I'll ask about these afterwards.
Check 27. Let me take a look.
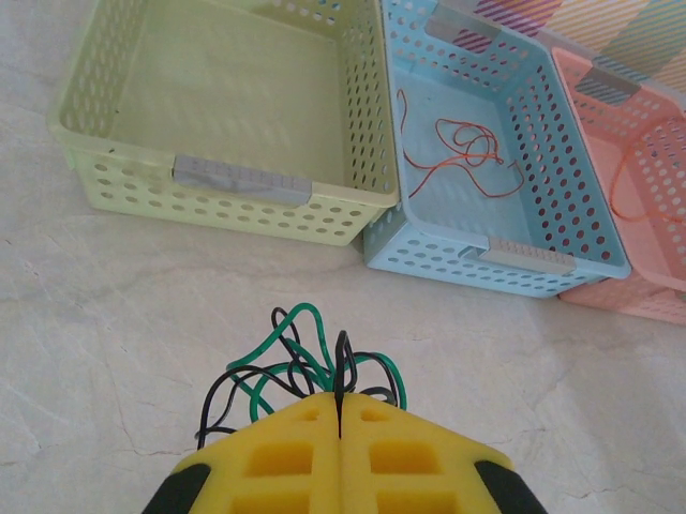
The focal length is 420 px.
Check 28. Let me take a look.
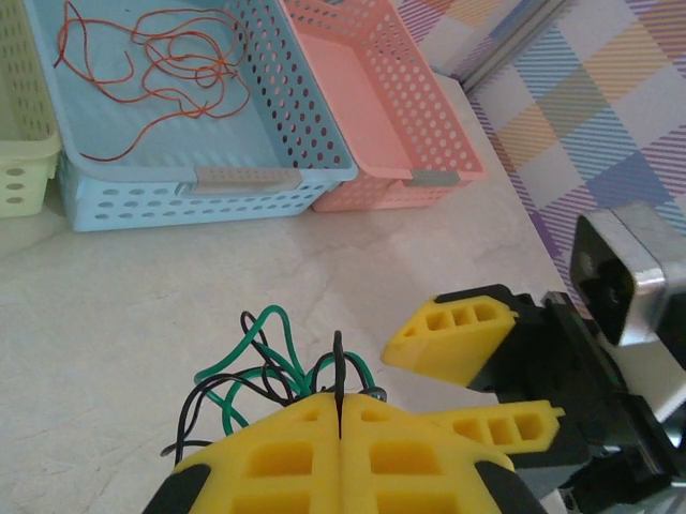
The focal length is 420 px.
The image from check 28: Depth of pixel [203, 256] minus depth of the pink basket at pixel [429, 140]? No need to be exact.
-203 millimeters
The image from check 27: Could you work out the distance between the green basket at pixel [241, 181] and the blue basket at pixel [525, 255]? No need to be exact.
198 millimeters
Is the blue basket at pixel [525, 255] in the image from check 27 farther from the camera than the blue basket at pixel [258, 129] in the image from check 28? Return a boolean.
False
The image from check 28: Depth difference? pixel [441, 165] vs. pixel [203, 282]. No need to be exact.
203 millimeters
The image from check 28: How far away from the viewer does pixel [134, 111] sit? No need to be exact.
346 millimeters
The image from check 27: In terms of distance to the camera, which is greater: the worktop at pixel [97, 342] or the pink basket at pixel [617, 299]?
The pink basket
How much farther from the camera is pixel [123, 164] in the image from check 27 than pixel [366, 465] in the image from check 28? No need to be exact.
168 millimeters
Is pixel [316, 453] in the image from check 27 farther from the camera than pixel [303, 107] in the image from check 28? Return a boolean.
False
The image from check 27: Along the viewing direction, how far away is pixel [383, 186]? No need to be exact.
300 millimeters
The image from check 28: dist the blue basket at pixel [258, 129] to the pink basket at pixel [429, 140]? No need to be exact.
223 millimeters
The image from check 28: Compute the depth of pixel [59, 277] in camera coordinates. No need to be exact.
263 millimeters
